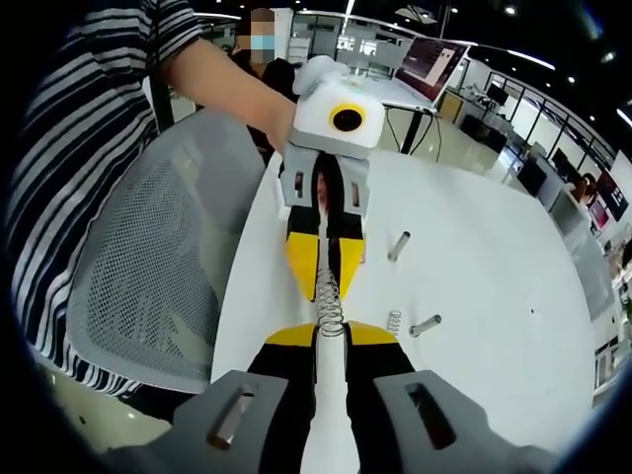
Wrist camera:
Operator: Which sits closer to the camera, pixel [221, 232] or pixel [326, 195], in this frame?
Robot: Pixel [326, 195]
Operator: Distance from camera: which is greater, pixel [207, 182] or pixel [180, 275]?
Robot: Pixel [207, 182]
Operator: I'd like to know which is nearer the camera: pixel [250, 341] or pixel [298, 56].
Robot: Pixel [250, 341]
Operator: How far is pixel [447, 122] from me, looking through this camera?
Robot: 3.969 meters
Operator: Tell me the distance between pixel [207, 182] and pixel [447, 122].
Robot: 5.574 meters
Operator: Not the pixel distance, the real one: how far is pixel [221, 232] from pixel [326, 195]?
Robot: 0.203 meters
